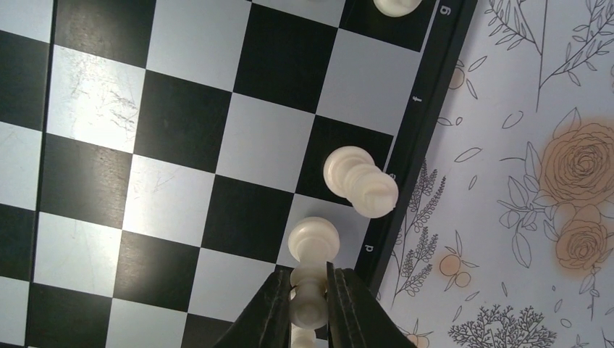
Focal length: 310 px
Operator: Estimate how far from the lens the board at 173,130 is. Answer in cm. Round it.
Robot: about 12 cm
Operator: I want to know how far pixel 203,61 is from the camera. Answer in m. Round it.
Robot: about 0.11 m
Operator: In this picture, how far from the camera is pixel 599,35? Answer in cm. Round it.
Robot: about 13 cm
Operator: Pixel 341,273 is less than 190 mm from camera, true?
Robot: yes
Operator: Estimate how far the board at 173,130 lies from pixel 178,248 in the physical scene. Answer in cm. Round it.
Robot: about 5 cm
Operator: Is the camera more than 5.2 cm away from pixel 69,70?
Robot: yes
